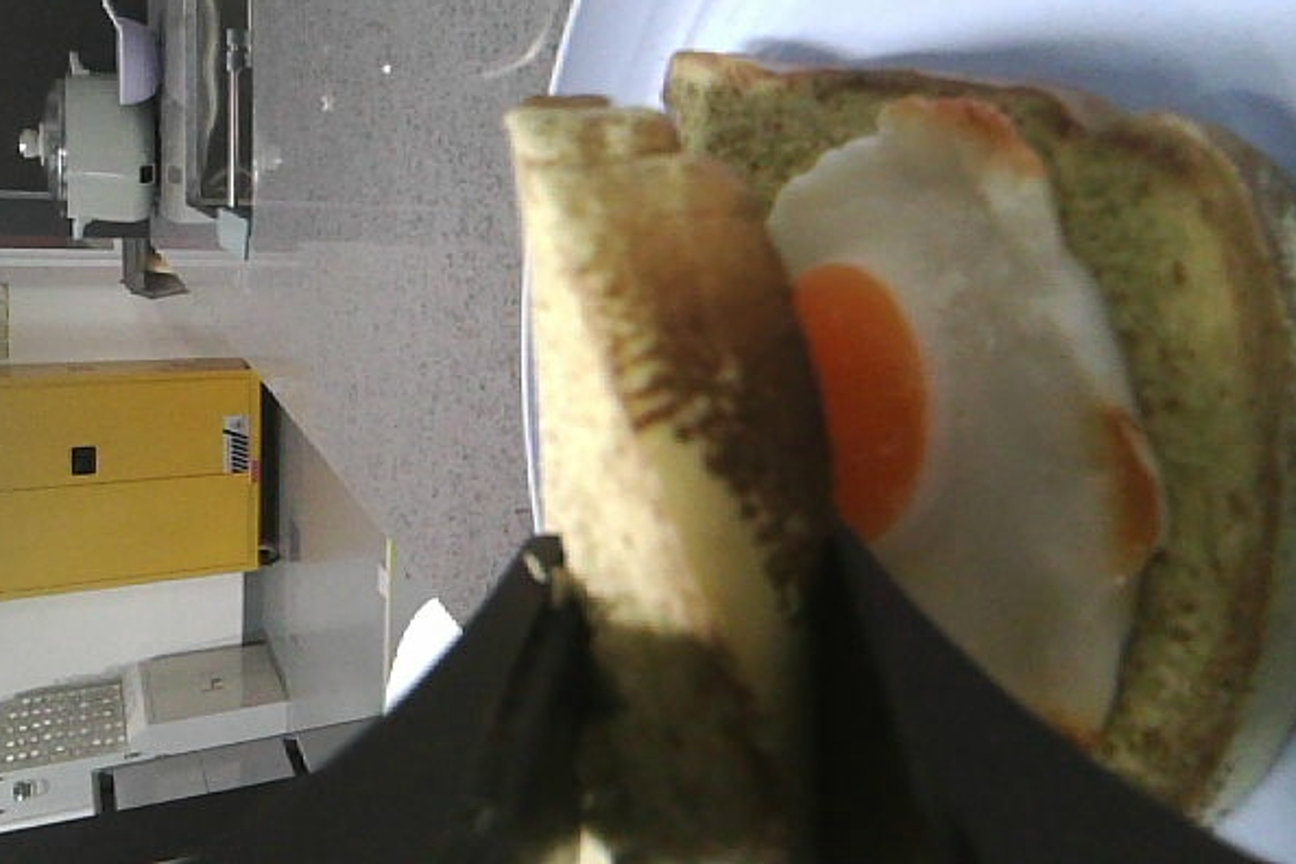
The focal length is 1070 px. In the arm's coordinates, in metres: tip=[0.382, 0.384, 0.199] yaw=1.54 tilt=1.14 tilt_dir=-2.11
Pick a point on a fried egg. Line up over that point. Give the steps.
Fried egg: at (961, 409)
Going straight down, the gripper lands at: (940, 584)
Error right in the picture ~ 0.005 m
Error up in the picture ~ 0.022 m
Picture right, in the arm's axes = (cos(yaw), sin(yaw)) = (cos(1.54), sin(1.54)) = (0.031, 1.000)
Picture up, in the arm's axes = (-sin(yaw), cos(yaw)) = (-1.000, 0.031)
Move = error right * picture right + error up * picture up = 0.005 * (0.031, 1.000) + 0.022 * (-1.000, 0.031) = (-0.022, 0.006) m
Goal = tip + move = (0.382, 0.384) + (-0.022, 0.006) = (0.360, 0.390) m
Length of the move = sqrt((-0.022)**2 + 0.006**2) = 0.023 m
Already lined up (within 0.02 m)? 0.023 >= 0.02, so no
